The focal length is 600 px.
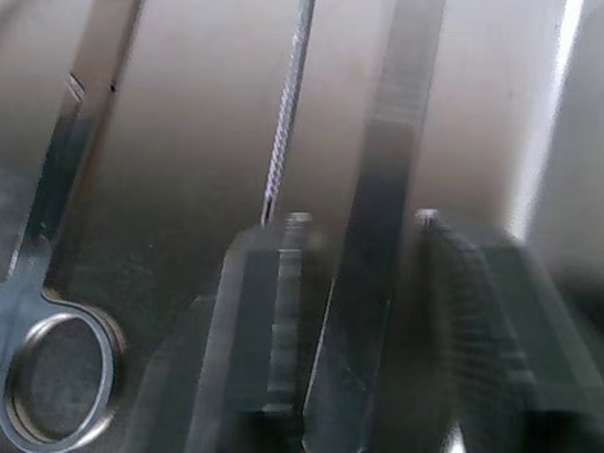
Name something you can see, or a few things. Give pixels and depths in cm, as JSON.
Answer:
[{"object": "flat scalpel-like handle", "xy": [389, 179], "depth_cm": 10.9}, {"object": "thin probe", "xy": [294, 58], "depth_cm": 11.9}]

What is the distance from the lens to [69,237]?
0.116 meters

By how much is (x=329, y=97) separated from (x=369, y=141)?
0.012 m

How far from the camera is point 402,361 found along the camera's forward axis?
0.099 meters

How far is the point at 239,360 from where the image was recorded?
63mm

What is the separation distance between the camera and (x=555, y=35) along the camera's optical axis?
11.0 cm

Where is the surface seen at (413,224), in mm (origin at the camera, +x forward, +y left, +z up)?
(105, -20, 0)

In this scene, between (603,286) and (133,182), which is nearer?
(603,286)

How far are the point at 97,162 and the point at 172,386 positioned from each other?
70 millimetres

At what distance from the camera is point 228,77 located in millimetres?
120

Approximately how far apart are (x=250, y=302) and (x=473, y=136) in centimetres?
6.0

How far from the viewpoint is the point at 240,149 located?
0.379 feet

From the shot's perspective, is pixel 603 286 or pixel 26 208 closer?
pixel 603 286

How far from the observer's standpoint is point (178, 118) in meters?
0.119

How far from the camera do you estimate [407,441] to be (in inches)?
3.78

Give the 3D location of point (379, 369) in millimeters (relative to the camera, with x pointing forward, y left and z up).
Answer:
(99, -13, -23)

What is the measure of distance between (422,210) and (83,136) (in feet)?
0.228
